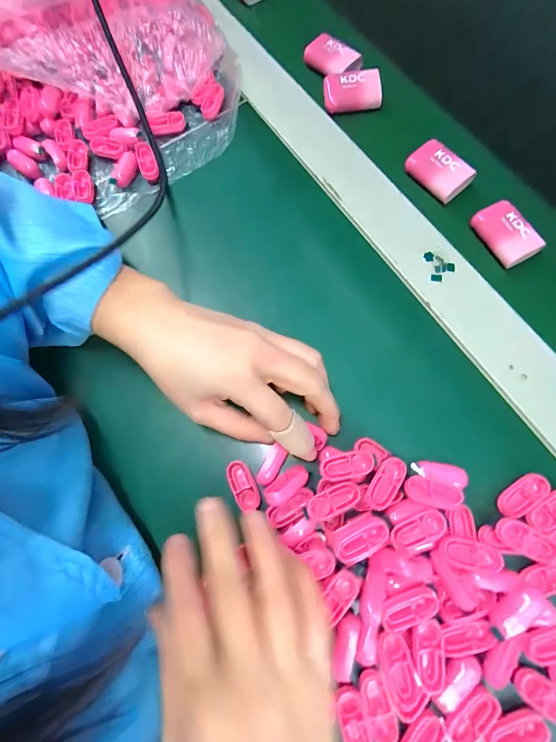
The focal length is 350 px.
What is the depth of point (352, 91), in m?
0.318
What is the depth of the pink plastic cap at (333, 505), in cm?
22.0
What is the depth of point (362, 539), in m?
0.207
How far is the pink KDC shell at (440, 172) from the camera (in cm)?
29.8
